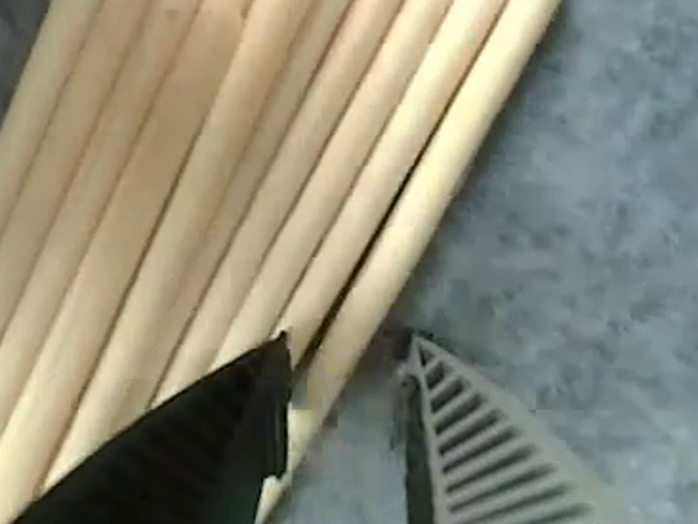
| pixel (357, 254) range from camera | 4.6 inches |
| closest to lens, pixel (18, 332) or pixel (449, 515) | Pixel (449, 515) |
| additional distance pixel (14, 408) beyond pixel (422, 46) | 1.0 inches |
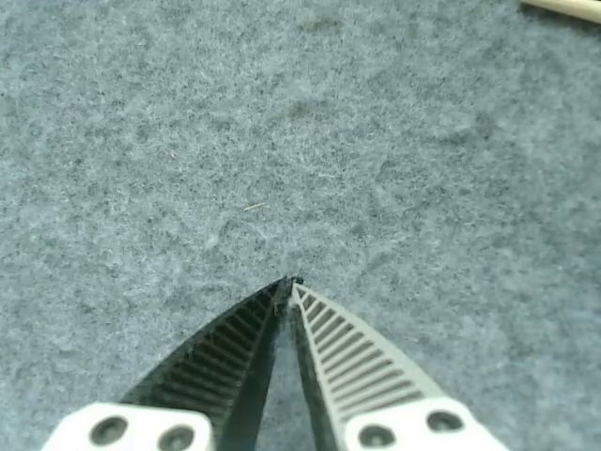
| pixel (7, 330) range from camera | 6.1 inches |
